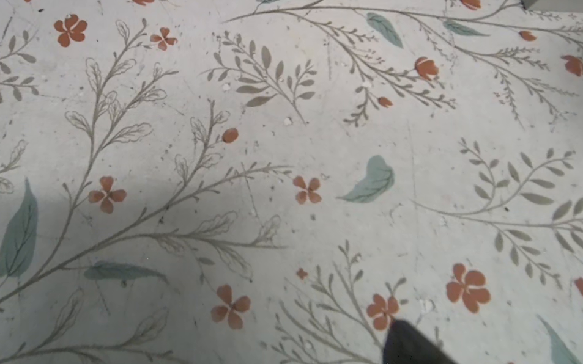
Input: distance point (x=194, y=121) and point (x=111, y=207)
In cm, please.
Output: about 5.0 cm
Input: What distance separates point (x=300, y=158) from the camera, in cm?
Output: about 18.7 cm
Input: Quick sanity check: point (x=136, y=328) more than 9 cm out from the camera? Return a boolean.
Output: true
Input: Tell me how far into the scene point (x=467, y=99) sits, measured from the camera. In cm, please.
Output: about 22.1 cm
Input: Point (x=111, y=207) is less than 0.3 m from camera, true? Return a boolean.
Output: true
